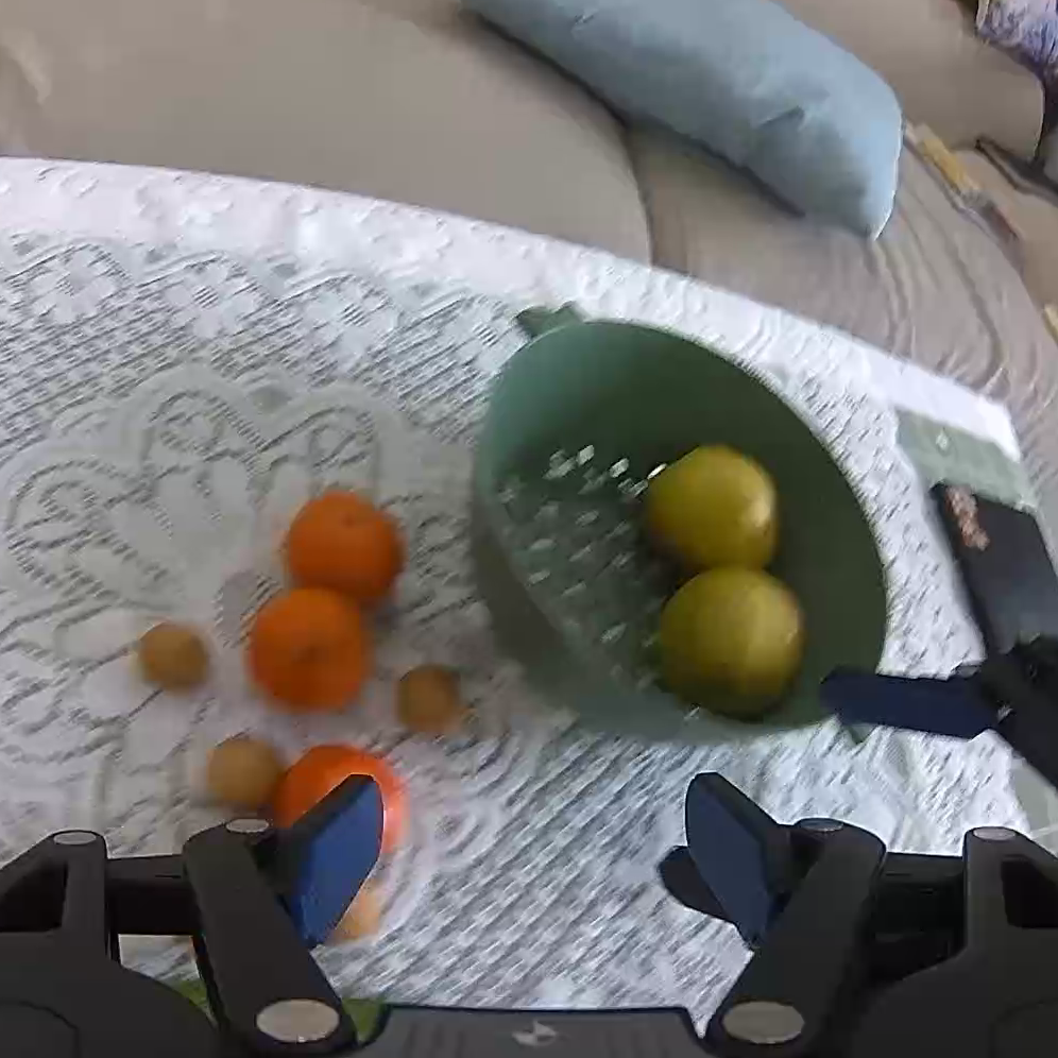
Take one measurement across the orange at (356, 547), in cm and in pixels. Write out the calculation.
Physical size ≈ 4.5 cm
Endpoints: (289, 528), (401, 560)
Apparent size = √((401 − 289)² + (560 − 528)²) = 116 px
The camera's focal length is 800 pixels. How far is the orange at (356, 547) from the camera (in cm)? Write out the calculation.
Depth = focal length × physical size ÷ apparent size = 800 × 4.5 ÷ 116 = 31.0 cm
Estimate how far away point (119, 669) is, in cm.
27.0
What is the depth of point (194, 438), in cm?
32.5
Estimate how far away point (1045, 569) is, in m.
0.55
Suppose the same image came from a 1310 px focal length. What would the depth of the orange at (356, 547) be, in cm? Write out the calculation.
Depth = focal length × physical size ÷ apparent size = 1310 × 4.5 ÷ 116 = 50.8 cm
